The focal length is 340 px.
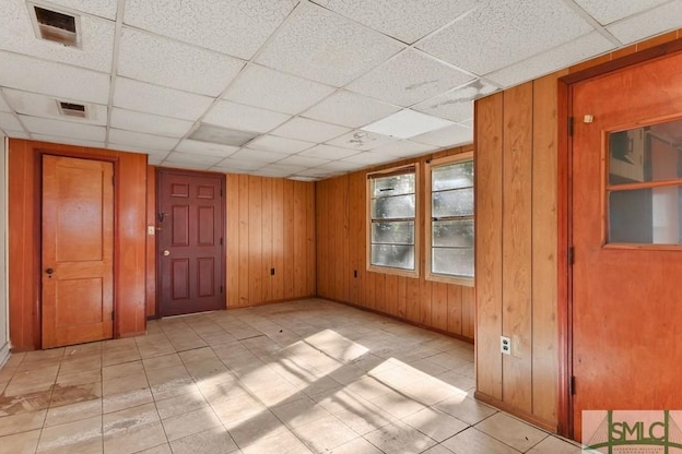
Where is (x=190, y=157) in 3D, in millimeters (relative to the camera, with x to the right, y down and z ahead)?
(-2169, -1003, 4866)

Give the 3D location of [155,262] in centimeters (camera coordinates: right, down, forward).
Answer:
(-298, 57, 544)

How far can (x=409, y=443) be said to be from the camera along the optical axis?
219cm

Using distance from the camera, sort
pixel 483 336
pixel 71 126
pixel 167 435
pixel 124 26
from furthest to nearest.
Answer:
pixel 71 126, pixel 483 336, pixel 167 435, pixel 124 26

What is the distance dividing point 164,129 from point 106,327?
8.89ft

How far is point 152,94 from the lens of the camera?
2645 mm

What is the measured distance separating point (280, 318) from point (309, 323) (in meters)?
0.61

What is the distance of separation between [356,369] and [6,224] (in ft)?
13.8

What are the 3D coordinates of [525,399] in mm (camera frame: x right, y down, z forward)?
(1345, 1264, 2448)

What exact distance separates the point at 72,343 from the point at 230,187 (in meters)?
3.19

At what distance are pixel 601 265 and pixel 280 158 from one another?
4.02 m

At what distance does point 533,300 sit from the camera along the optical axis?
2410 millimetres

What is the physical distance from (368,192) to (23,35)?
453cm

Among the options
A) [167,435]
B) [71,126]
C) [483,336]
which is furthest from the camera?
[71,126]

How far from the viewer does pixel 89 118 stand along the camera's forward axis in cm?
320

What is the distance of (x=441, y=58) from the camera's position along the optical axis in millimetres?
2112

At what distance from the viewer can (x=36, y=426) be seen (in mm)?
2421

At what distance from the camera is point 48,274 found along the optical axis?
13.2 feet

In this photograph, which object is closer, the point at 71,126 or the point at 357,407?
the point at 357,407

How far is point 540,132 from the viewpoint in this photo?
2.39 m

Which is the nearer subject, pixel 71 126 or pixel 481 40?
pixel 481 40

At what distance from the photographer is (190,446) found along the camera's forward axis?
7.13ft

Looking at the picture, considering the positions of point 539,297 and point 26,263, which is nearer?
point 539,297
